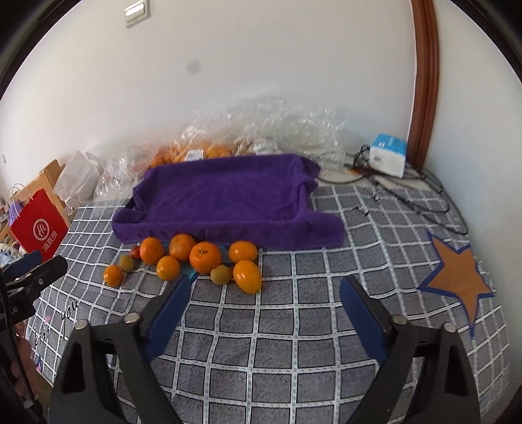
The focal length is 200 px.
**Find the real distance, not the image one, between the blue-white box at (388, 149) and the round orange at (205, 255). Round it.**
42 centimetres.

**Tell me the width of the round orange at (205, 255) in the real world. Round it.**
4 centimetres.

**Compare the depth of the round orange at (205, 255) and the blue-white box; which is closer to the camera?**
The round orange.

